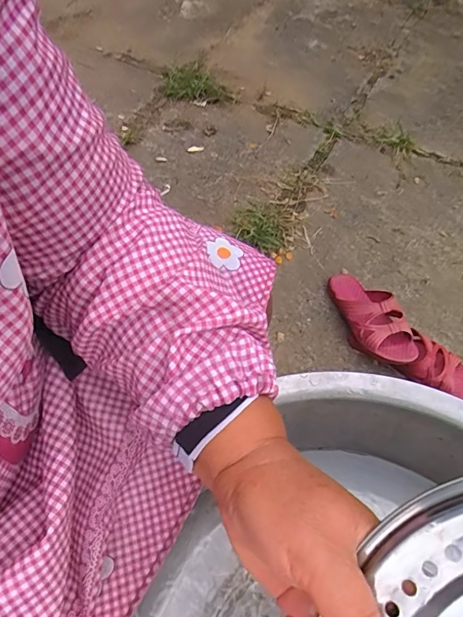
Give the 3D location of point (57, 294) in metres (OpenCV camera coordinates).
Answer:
(-0.119, -0.009, 0.296)

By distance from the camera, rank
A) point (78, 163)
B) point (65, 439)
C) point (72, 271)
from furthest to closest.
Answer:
point (65, 439) > point (72, 271) > point (78, 163)

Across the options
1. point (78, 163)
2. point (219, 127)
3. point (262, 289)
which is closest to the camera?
point (78, 163)

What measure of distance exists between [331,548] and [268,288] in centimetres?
21.7

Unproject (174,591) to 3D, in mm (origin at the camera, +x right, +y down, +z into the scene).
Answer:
(-60, 296, 453)

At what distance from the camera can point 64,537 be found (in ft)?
0.953

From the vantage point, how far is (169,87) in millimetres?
1434

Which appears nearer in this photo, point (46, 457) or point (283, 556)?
point (283, 556)

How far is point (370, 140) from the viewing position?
4.117ft

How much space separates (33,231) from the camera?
246 millimetres

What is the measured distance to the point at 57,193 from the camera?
236 mm

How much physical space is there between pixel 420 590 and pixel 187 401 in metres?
0.138

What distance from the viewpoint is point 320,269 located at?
3.230 ft

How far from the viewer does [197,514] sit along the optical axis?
0.496m

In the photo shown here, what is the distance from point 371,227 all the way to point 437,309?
0.262m

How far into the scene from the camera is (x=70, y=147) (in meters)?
0.229

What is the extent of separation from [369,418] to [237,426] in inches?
11.52

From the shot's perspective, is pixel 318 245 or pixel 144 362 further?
pixel 318 245

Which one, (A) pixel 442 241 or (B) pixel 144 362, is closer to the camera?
(B) pixel 144 362

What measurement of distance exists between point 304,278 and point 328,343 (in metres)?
0.174

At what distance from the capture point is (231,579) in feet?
1.465

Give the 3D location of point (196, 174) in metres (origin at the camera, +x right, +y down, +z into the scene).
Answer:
(-0.096, -0.365, 1.175)

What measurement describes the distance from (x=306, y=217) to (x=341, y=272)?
0.617ft
